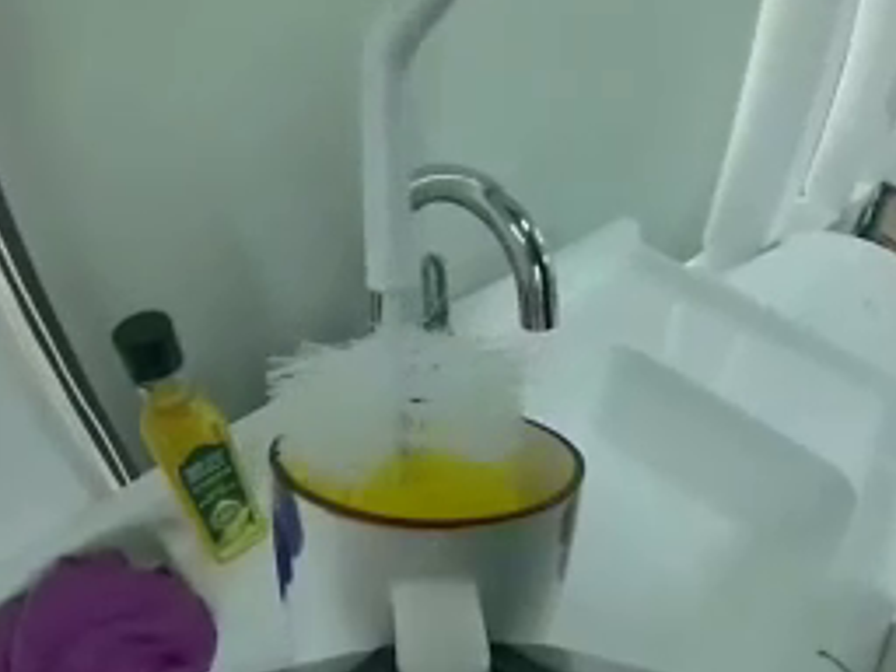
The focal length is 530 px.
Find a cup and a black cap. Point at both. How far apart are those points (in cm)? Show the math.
Cup: at (337, 551), depth ≈ 11.0 cm
Black cap: at (145, 341), depth ≈ 26.1 cm
Difference across the image ≈ 14.5 cm
Depth difference = 26.1 - 11.0 = 15.1 cm
Total distance = √(difference across the image² + depth difference²) = √(14.5² + 15.1²) = 20.9 cm
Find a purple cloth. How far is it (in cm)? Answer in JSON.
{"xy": [82, 645], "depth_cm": 31.5}
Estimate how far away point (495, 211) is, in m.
0.282
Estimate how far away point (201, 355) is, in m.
0.557
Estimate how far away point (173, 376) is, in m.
0.284
